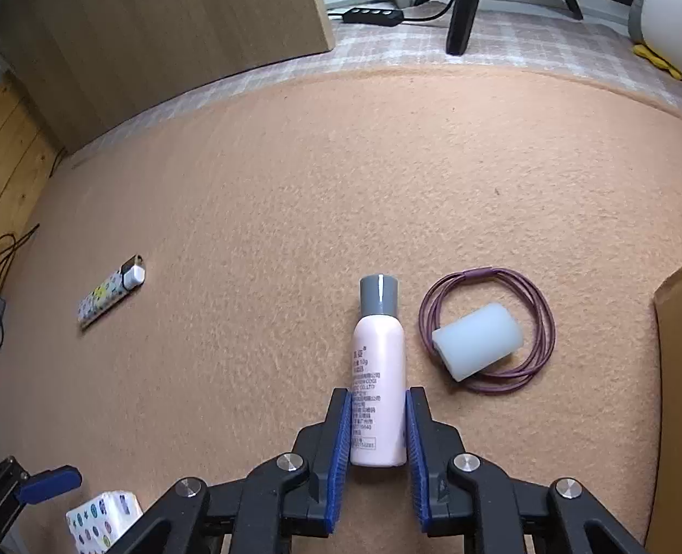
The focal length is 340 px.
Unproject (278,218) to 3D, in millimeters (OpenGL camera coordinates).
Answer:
(-34, 31, -177)

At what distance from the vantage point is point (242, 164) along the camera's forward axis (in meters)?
0.210

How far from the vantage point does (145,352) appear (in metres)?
0.174

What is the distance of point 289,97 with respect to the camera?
0.753 feet

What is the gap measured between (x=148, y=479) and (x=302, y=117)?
9.62 inches

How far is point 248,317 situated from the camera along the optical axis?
15.8 cm

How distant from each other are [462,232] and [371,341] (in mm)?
68

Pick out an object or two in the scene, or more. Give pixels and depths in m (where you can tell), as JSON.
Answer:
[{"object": "wooden panel", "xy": [158, 27]}, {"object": "pink bottle", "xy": [379, 370], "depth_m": 0.106}, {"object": "white block", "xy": [479, 343], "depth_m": 0.108}]

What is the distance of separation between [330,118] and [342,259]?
10.7 cm

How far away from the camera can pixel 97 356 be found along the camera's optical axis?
0.624 feet

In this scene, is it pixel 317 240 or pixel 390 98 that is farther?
pixel 390 98

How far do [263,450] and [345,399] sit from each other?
0.055 m

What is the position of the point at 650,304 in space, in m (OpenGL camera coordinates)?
(0.134, -0.008, -0.100)

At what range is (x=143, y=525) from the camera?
0.049 metres

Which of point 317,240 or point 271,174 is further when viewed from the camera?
point 271,174

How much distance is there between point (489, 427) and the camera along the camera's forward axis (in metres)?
0.106

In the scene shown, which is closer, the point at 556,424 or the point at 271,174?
the point at 556,424

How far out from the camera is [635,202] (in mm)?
119
